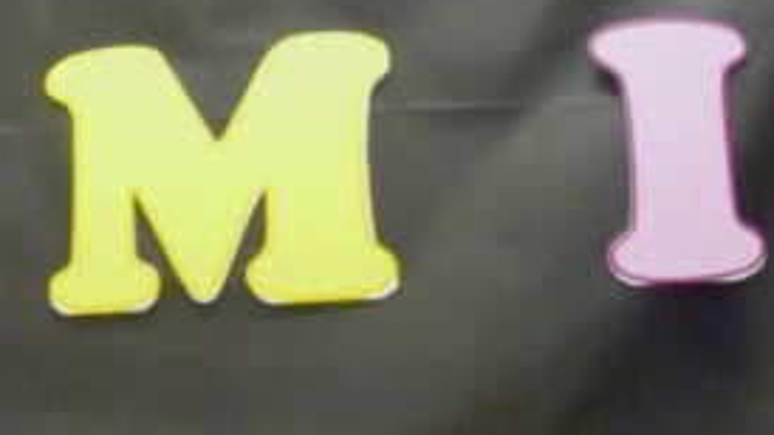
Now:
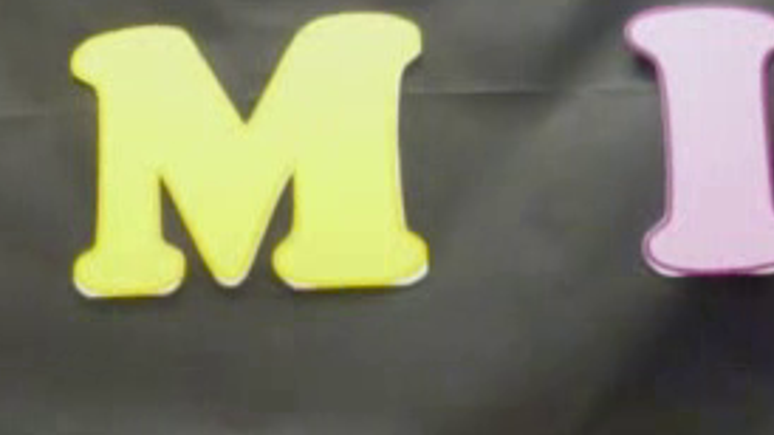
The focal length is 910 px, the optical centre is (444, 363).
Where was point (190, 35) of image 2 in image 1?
[162, 54]
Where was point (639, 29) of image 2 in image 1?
[602, 44]
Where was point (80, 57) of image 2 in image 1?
[54, 77]
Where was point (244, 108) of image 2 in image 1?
[216, 126]
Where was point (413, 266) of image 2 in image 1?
[384, 280]
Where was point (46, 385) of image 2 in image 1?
[23, 402]
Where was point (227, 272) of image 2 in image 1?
[201, 288]
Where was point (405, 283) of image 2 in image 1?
[376, 297]
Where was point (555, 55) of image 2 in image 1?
[520, 71]
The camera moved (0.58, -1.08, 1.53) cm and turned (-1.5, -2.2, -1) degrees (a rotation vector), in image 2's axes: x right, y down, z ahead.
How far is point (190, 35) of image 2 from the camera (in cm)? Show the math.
In image 1: (162, 54)
Lens distortion: too large to triangulate
Estimated depth ~ 84.9 cm
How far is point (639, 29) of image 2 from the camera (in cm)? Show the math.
In image 1: (602, 44)
Lens distortion: too large to triangulate
Estimated depth ~ 83.2 cm
